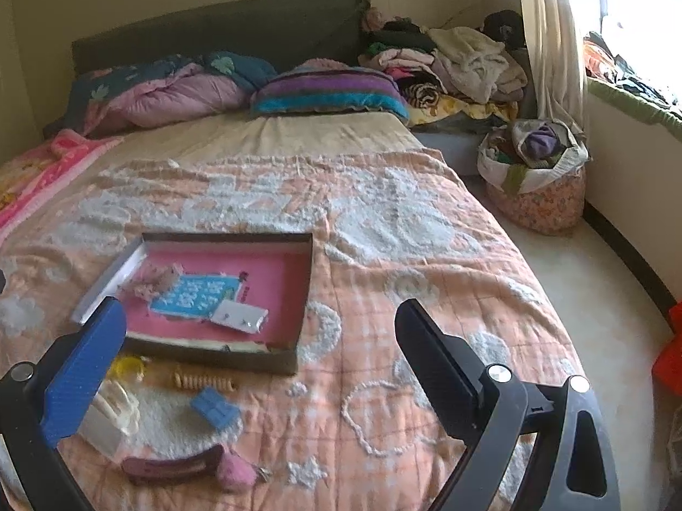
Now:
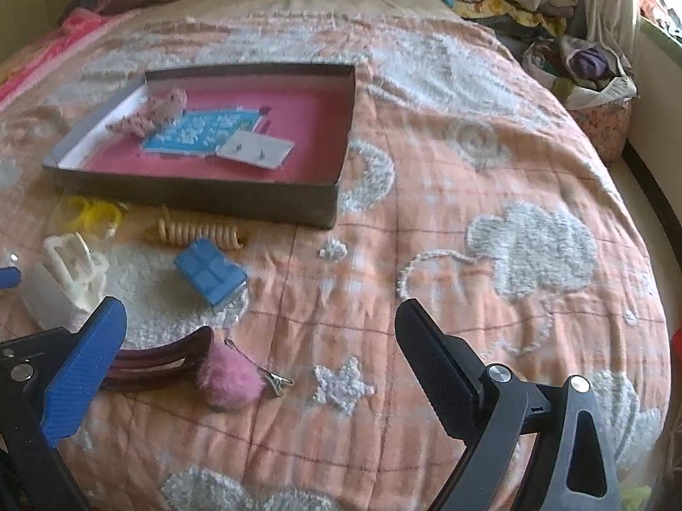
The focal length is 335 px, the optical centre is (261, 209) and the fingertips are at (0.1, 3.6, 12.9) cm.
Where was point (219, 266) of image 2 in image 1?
[222, 406]
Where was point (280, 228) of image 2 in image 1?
[260, 377]
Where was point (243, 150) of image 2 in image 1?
[230, 318]
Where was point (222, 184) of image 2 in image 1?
[217, 351]
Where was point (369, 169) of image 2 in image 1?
[322, 326]
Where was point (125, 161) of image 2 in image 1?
[138, 320]
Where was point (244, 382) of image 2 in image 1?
[245, 474]
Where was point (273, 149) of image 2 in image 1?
[252, 317]
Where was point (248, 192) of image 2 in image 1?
[236, 356]
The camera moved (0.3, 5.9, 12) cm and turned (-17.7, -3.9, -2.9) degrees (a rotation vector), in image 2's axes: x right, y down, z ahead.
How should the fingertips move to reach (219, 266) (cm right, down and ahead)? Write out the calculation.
Match in image 1: (222, 406)
Lens distortion: too large to triangulate
Estimated depth ≈ 21.3 cm
Right of the camera = (x - centre x) * depth / focal length = (219 - 261) * 21.3 / 335 = -2.7 cm
Down from the camera = (y - centre y) * depth / focal length = (266 - 209) * 21.3 / 335 = 3.6 cm
Offset = (right, down, depth) - fingertips = (-2.7, 3.6, 21.3) - (0.1, 3.6, 12.9) = (-2.8, 0.0, 8.4) cm
Between the fingers? no
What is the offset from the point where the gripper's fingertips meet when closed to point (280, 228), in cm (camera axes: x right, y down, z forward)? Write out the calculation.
Match in image 1: (260, 377)
Lens distortion: too large to triangulate
Estimated depth ≈ 25.1 cm
Right of the camera = (x - centre x) * depth / focal length = (280 - 261) * 25.1 / 335 = 1.4 cm
Down from the camera = (y - centre y) * depth / focal length = (228 - 209) * 25.1 / 335 = 1.4 cm
Offset = (right, down, depth) - fingertips = (1.4, 1.4, 25.1) - (0.1, 3.6, 12.9) = (1.3, -2.2, 12.2) cm
Between the fingers? no
